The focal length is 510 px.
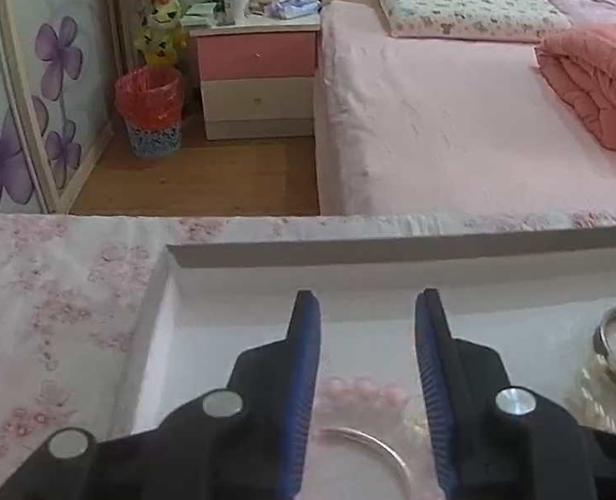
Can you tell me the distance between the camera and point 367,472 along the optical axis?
191mm

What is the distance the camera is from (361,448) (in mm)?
200

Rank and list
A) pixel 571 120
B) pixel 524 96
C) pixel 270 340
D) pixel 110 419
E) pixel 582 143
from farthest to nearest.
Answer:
pixel 524 96 → pixel 571 120 → pixel 582 143 → pixel 270 340 → pixel 110 419

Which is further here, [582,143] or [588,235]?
[582,143]

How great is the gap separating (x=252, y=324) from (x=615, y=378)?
7.06 inches

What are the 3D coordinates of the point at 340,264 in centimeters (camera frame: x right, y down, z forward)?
(1.7, 0.7, 26.1)

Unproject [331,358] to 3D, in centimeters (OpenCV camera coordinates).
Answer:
(1.0, 5.1, 23.8)

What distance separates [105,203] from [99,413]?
156.5 cm

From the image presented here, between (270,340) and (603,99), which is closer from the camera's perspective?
(270,340)

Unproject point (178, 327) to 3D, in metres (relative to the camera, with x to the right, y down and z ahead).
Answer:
(-0.066, 0.040, 0.253)

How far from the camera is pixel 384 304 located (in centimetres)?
25.9

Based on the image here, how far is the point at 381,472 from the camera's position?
19.1cm

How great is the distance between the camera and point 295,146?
1.891 meters

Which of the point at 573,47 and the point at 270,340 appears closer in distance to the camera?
the point at 270,340

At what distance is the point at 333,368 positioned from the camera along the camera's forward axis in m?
0.233

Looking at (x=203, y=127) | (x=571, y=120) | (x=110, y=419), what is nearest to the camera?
(x=110, y=419)

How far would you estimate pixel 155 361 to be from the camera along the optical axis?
222mm

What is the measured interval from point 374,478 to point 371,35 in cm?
157.9

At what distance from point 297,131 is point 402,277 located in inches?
67.39

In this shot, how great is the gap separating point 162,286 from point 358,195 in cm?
69.9

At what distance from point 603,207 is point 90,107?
1740 mm

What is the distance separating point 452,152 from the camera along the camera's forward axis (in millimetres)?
991

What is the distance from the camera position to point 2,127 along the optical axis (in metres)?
1.229
